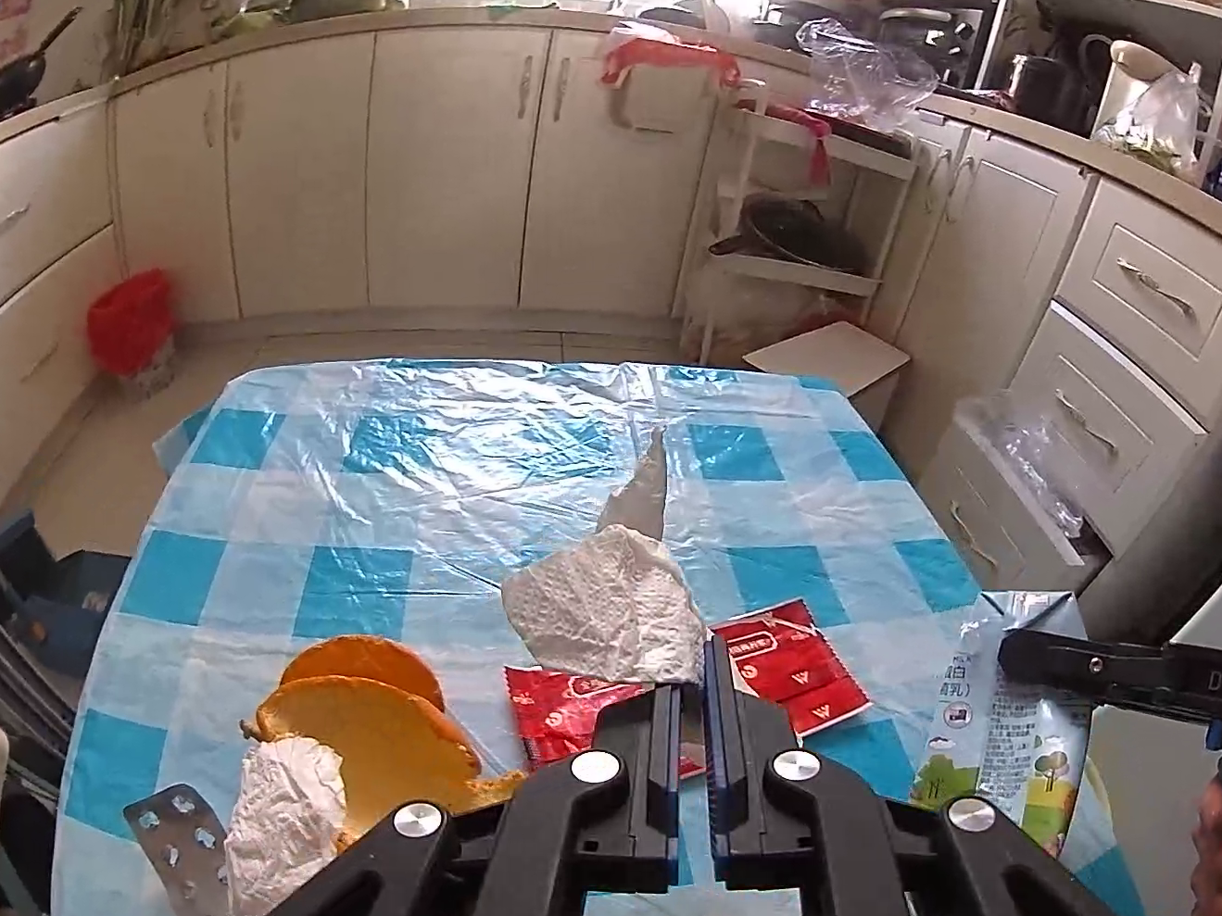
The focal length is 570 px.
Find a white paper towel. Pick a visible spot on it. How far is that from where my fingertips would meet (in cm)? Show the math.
Where the fingertips would meet: pixel (680, 658), depth ≈ 13.1 cm
White paper towel: pixel (605, 608), depth ≈ 13.1 cm
Ahead = object depth - fingertip depth = 13.1 - 13.1 = 0.0 cm
Right of the fingertips ≈ -1.8 cm
Down from the fingertips ≈ -1.2 cm
Distance = √(ahead² + right² + down²) = √(0.0² + (-1.8)² + (-1.2)²) = 2.2 cm
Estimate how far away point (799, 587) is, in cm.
30.0
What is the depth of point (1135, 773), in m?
0.422
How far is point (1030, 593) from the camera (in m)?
0.193
